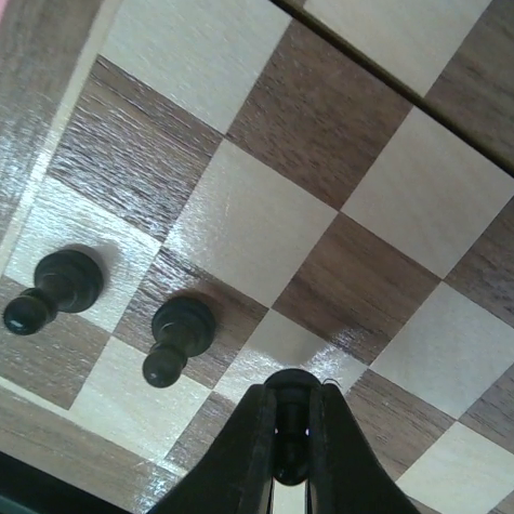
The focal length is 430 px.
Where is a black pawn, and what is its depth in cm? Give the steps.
Pixel: (69, 280)
Opposite edges: (4, 310), (99, 267)
Span in the image = sqrt((99 - 4)^2 + (310 - 267)^2) = 104 px
Actual span: about 2.3 cm
Depth = focal length * actual span / span in the image = 430 * 2.3 / 104 = 9.5 cm
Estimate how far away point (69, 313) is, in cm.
10.3
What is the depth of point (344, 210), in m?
0.098
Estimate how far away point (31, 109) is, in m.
0.092
